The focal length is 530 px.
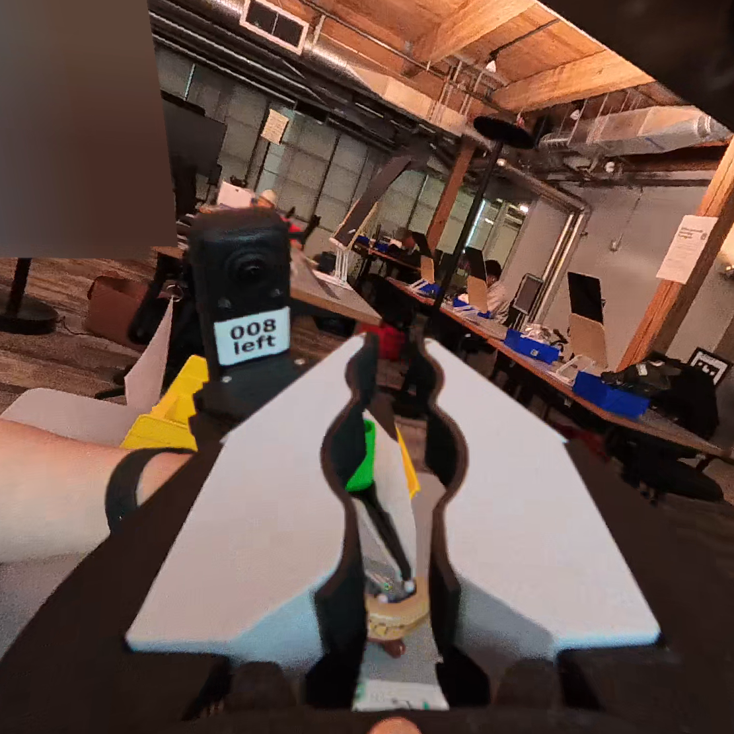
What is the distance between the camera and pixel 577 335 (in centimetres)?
268.7

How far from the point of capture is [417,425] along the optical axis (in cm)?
353.7

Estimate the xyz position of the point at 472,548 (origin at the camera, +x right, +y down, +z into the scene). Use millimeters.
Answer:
(15, 26, 73)

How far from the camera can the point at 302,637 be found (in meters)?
0.069

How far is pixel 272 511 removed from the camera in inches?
3.22

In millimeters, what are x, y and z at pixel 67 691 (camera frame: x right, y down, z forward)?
(-33, 36, 60)

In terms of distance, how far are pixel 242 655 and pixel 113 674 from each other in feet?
0.046

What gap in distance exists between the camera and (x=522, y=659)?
0.059m

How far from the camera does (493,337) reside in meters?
3.225

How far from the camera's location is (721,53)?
112.93 inches

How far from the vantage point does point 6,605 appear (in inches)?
15.10

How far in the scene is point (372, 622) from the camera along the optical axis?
0.417m

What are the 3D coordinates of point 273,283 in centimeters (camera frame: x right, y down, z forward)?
(-4.5, -4.1, 26.9)
